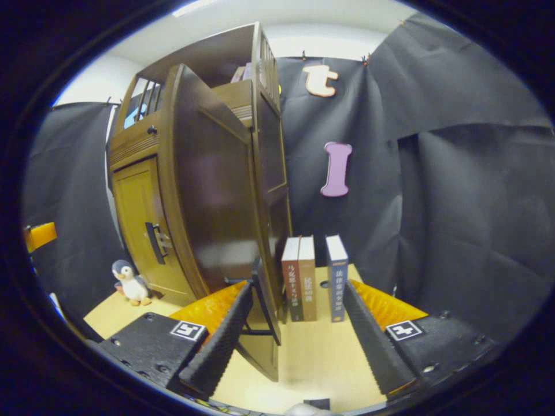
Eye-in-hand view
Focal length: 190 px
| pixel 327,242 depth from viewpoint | 48.5 centimeters |
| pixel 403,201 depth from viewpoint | 79.0 centimeters |
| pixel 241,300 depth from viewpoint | 11.4 centimeters |
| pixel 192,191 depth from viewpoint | 12.3 centimeters |
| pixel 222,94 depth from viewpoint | 32.7 centimeters |
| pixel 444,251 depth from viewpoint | 44.1 centimeters |
